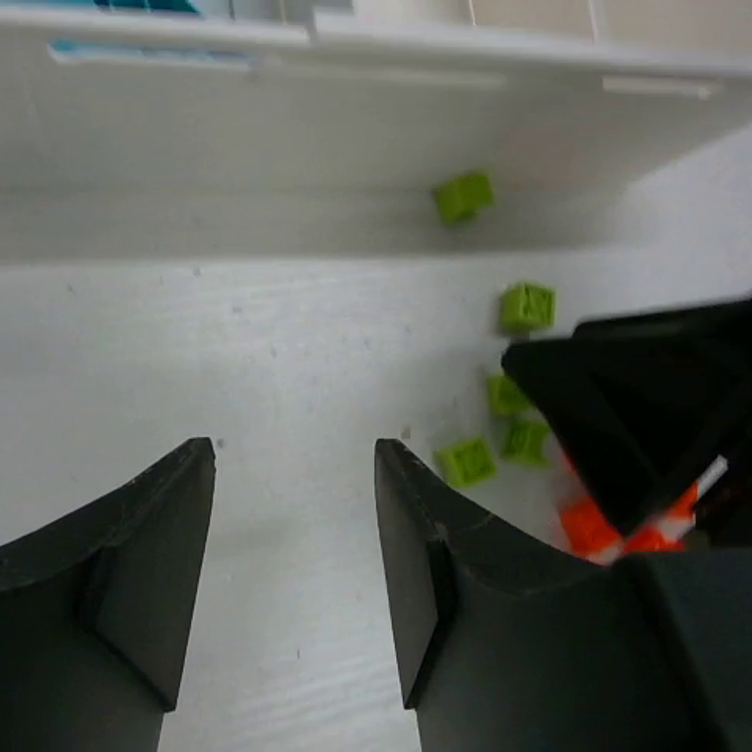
Question: More than 3.6 cm wide: is that true of the stray green brick at pixel (x=527, y=304)? True or false?
Answer: false

Question: How far is the stray green brick at pixel (x=527, y=304) from where the picture was taken? [centimeters]
Answer: Along the camera's viewing axis, the stray green brick at pixel (x=527, y=304) is 24.5 cm out.

Question: depth of the lime-green lego at pixel (x=467, y=462)
[centimeters]
Answer: The lime-green lego at pixel (x=467, y=462) sits 22.8 cm from the camera.

Question: how far away is the lime-green brick at pixel (x=508, y=400) from the camera in this shot
[centimeters]
Answer: From the viewpoint of this photo, the lime-green brick at pixel (x=508, y=400) is 24.4 cm away.

